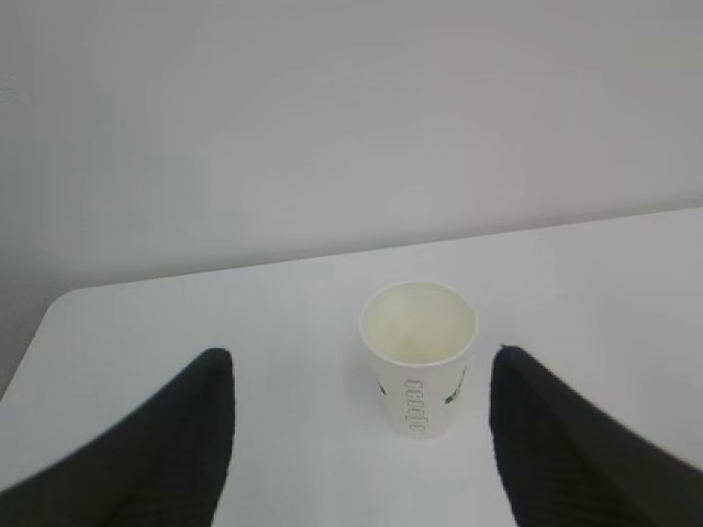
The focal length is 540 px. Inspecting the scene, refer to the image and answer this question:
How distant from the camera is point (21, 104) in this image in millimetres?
513

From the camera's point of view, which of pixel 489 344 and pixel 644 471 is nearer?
pixel 644 471

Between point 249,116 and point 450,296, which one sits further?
point 249,116

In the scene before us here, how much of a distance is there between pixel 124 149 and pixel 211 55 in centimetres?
14.0

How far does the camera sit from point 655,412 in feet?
1.474

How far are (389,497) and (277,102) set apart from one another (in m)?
0.369

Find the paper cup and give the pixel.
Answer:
(420, 356)

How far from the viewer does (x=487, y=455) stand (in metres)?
0.436

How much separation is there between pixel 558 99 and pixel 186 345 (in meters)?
0.459

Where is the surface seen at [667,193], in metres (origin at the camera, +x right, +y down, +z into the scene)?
(0.382, -0.063, 0.660)

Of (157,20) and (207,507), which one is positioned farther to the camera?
(157,20)

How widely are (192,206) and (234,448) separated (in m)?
0.273

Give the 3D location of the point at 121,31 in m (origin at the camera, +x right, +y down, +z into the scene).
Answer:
(-0.202, -0.188, 0.478)

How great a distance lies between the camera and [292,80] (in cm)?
52.2

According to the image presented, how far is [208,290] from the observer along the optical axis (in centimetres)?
61.3

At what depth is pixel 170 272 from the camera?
668 mm

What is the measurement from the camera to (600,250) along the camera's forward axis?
1.982 feet

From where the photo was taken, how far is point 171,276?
0.672m
